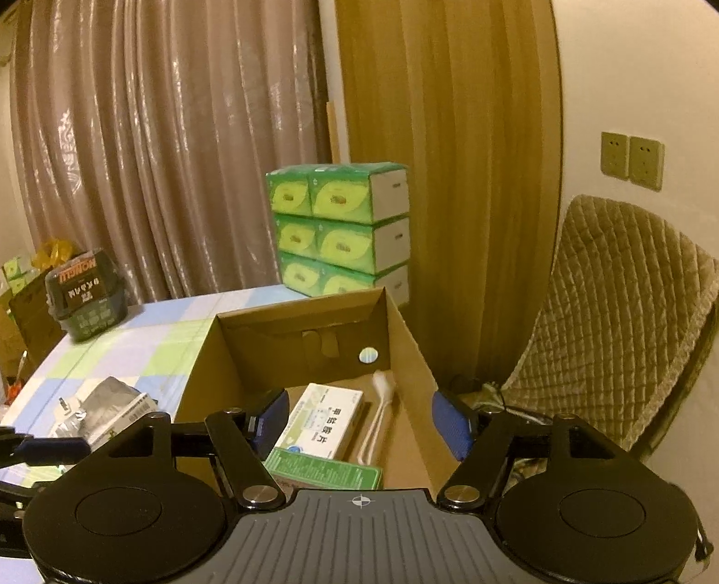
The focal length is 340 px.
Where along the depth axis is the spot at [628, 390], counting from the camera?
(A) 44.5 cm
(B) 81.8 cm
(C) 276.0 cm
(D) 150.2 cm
A
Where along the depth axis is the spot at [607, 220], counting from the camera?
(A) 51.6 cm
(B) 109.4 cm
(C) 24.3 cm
A
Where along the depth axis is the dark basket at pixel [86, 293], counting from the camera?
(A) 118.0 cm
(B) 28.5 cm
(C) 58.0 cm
C
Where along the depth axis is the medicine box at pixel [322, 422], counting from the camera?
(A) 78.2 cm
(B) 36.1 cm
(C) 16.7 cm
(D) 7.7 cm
B
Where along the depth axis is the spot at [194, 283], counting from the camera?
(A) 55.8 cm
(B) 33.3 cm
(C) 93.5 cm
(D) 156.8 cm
D
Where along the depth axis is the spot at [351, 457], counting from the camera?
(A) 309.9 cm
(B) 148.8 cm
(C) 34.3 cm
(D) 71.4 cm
C
